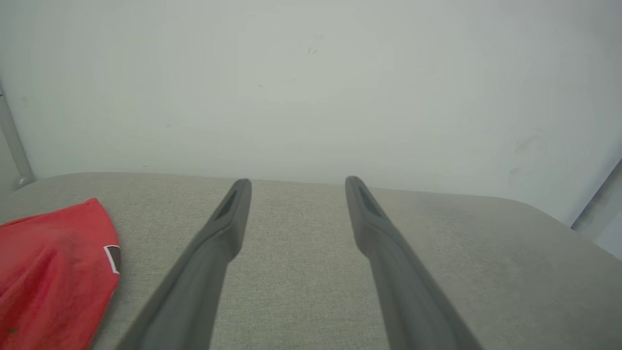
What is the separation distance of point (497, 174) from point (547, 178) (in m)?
0.247

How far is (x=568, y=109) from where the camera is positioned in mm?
705

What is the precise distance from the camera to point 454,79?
23.90 inches

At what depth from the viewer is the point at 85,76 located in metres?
0.486

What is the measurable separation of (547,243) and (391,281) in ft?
1.818

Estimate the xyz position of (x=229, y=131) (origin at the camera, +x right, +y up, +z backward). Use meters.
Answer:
(-0.192, 0.088, -0.580)

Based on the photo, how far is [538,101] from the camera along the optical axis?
0.677m

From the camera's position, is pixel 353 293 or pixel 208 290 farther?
pixel 353 293

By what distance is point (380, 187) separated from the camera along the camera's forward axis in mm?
709

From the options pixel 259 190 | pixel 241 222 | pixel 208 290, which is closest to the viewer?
pixel 208 290

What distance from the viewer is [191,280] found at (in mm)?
63

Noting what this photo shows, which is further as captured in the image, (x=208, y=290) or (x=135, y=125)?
(x=135, y=125)

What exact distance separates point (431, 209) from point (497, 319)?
0.730ft

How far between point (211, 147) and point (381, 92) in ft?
1.451

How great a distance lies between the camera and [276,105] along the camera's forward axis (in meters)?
0.570

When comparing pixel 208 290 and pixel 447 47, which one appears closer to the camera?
pixel 208 290

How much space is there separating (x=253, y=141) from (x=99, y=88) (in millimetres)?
347

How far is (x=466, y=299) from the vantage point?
0.272m

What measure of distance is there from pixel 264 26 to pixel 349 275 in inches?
19.63

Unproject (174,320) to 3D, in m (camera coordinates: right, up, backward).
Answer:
(-0.031, -0.036, -0.054)

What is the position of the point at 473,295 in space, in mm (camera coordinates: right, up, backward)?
(197, -153, -278)

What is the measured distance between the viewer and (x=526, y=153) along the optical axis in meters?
0.753

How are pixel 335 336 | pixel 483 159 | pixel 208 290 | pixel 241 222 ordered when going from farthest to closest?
pixel 483 159 > pixel 335 336 > pixel 241 222 > pixel 208 290
